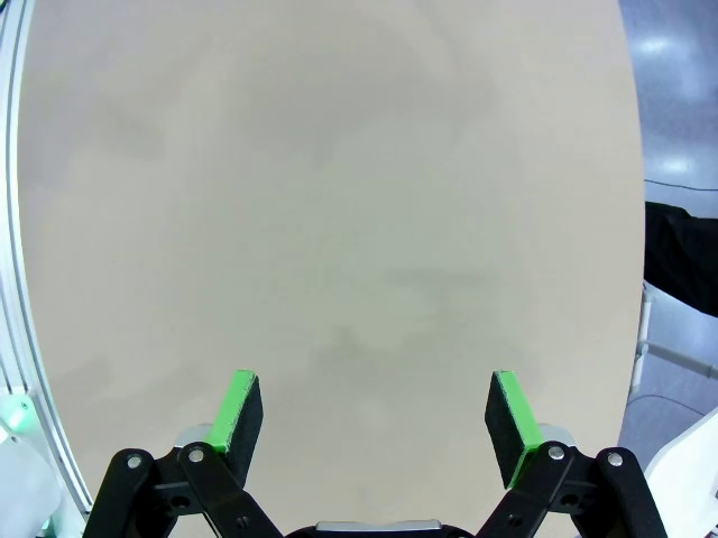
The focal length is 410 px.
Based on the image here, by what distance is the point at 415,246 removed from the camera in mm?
311

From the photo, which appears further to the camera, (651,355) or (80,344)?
(651,355)

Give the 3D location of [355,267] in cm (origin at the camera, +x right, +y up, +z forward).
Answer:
(-0.4, 0.9, 30.2)

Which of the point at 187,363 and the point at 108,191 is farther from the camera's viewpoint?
the point at 187,363

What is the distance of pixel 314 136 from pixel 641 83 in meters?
1.934

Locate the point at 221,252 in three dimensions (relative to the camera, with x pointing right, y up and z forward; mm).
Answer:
(-99, 19, 277)

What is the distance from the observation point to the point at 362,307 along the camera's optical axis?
30.9 cm

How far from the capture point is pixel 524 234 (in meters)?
0.335

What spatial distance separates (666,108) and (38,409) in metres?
2.428

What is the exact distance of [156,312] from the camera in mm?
271

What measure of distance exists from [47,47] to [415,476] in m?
0.494

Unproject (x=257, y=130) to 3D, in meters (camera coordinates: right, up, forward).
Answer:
(-0.073, 0.105, 0.269)

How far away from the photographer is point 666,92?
4.806ft

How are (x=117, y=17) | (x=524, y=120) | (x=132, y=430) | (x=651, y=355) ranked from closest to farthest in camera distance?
(x=117, y=17)
(x=132, y=430)
(x=524, y=120)
(x=651, y=355)

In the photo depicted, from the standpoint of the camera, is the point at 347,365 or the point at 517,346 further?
the point at 517,346

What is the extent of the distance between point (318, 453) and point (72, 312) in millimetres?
229

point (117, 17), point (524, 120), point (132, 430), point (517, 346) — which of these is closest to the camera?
point (117, 17)

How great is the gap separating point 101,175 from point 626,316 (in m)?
0.521

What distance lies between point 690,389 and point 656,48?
199.1cm

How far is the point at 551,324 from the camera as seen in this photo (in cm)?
35.9

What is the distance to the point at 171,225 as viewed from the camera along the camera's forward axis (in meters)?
0.265

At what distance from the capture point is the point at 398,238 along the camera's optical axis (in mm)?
307

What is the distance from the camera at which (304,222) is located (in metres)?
0.288
